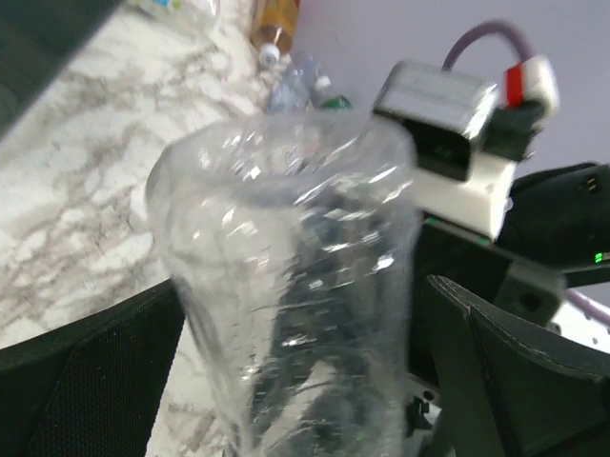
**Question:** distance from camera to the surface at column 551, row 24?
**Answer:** The camera's distance to the surface at column 551, row 24 comes out to 56.6 cm.

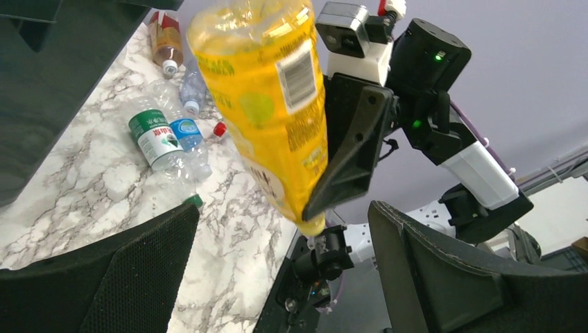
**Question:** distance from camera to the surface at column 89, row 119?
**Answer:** The camera's distance to the surface at column 89, row 119 comes out to 50.4 cm.

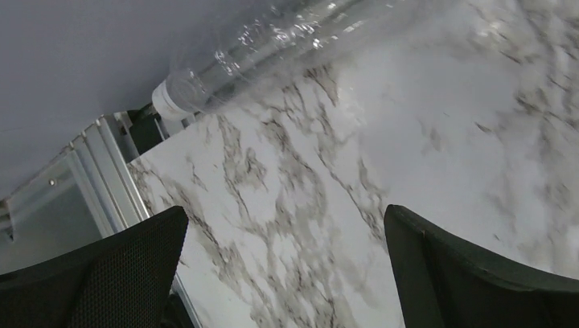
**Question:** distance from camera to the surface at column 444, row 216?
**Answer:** The camera's distance to the surface at column 444, row 216 comes out to 21.6 cm.

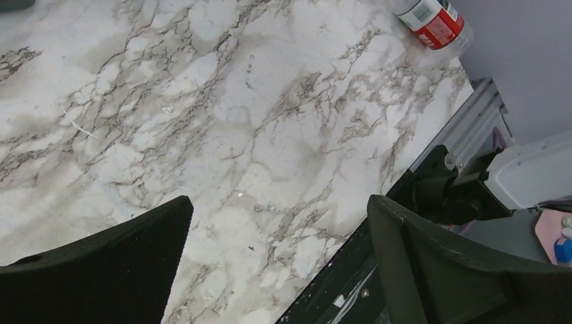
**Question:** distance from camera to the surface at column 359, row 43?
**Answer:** The camera's distance to the surface at column 359, row 43 comes out to 46.3 cm.

